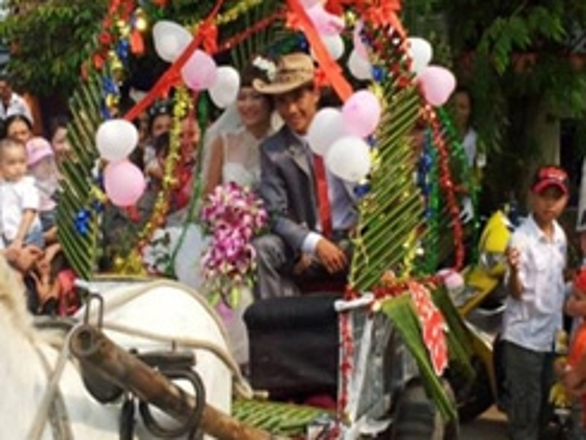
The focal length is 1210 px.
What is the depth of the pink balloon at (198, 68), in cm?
553.1
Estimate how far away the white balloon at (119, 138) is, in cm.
490.2
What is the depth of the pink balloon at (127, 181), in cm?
495.3
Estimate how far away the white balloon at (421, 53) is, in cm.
535.2
